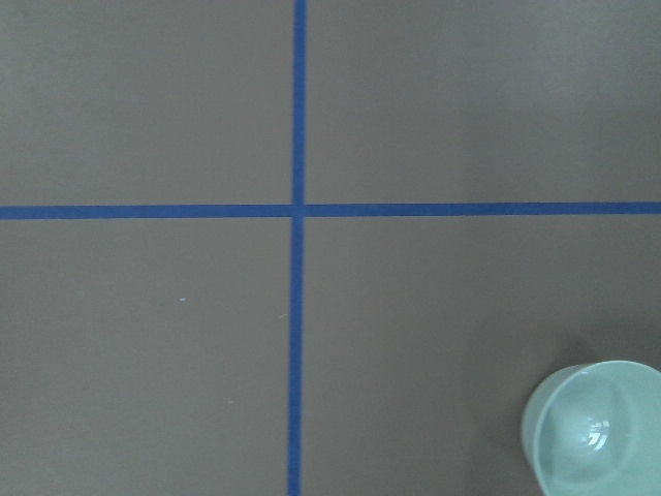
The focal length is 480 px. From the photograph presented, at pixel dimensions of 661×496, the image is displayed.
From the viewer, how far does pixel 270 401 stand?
36.9 cm

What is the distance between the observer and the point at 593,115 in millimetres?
405

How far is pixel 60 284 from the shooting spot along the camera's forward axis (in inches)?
14.11

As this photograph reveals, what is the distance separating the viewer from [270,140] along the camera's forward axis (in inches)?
14.88

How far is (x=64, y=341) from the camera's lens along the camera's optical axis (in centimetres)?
35.7

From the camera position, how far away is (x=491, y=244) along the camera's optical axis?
1.284ft

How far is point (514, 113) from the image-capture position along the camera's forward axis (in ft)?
1.307

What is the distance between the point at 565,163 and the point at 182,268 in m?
0.323

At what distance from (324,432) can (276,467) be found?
0.045 metres

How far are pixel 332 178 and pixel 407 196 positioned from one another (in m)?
0.063

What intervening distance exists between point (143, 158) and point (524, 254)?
1.027 feet

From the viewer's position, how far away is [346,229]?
38.1 centimetres

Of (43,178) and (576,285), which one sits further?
(576,285)

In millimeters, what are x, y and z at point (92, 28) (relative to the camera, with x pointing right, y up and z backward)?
(-184, 172, -370)

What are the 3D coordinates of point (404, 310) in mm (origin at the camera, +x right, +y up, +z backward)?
(59, -48, -382)

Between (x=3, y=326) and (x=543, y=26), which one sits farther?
(x=543, y=26)

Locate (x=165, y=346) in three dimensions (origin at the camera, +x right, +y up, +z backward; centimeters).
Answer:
(-12.5, -7.3, -36.3)

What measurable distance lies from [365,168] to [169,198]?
0.154 metres

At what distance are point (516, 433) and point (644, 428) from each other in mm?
101

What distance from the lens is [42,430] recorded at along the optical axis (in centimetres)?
35.2

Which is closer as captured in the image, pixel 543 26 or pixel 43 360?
pixel 43 360
